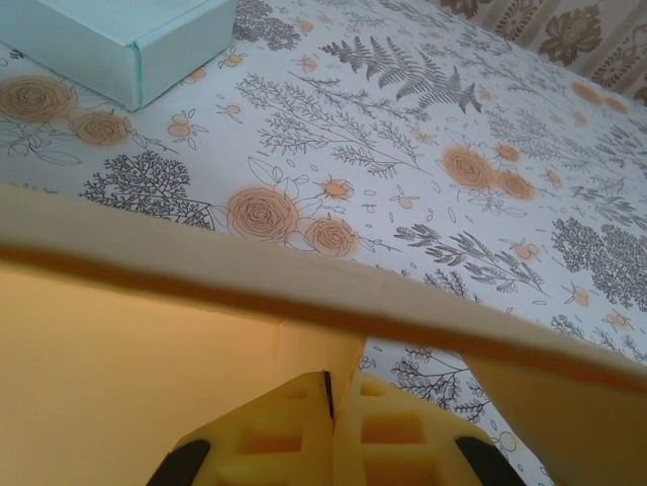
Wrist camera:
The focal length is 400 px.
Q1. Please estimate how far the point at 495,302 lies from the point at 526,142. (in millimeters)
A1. About 188 millimeters.

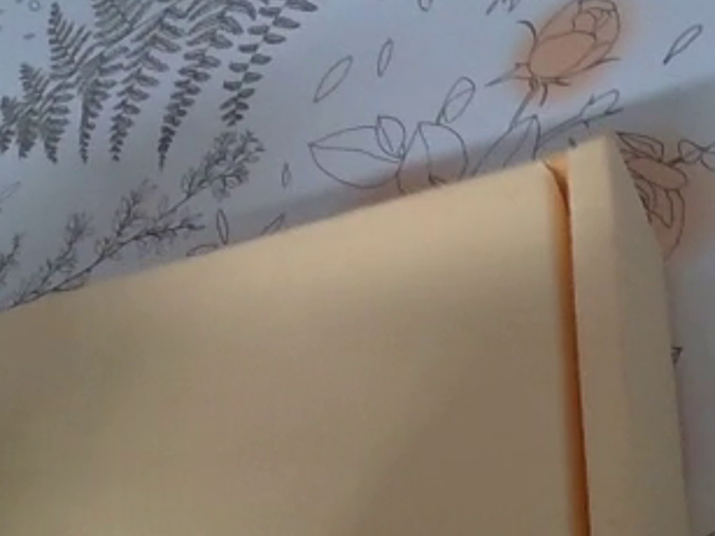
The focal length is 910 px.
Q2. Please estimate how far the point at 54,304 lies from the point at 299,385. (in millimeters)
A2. About 61 millimeters.

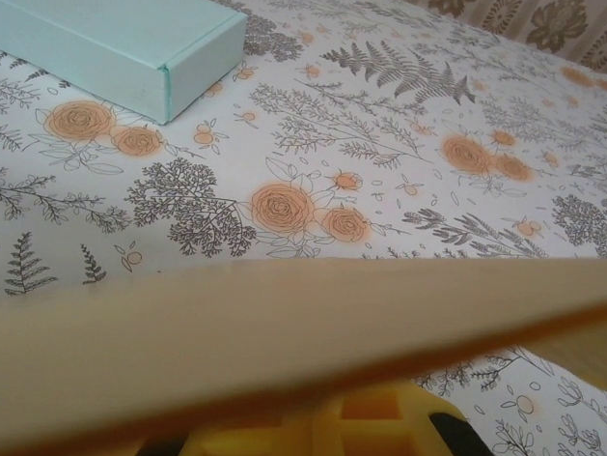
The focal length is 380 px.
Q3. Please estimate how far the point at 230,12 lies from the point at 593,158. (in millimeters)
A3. About 350 millimeters.

